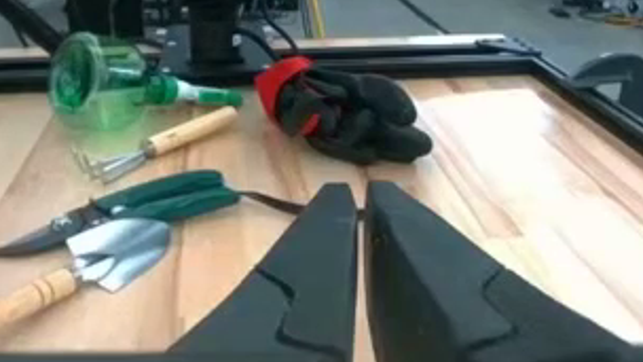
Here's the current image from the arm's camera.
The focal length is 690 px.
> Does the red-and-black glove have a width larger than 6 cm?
yes
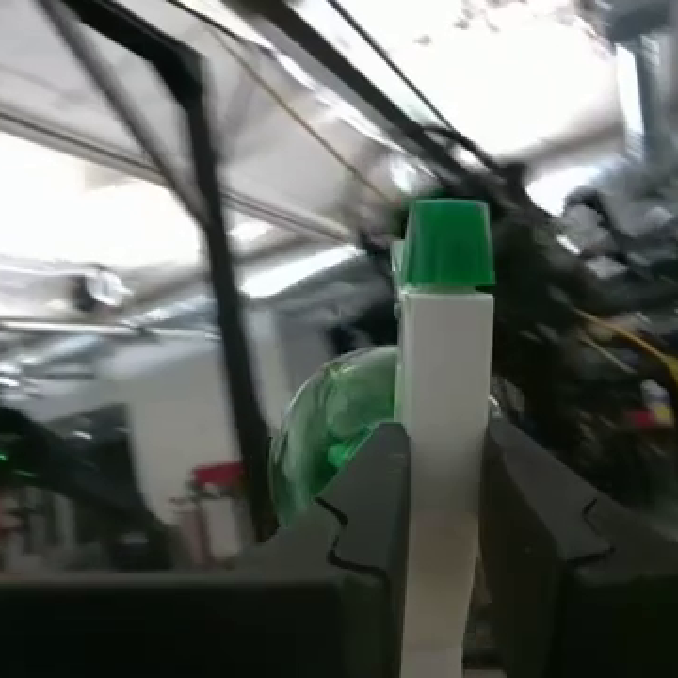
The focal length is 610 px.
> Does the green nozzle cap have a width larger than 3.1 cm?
no
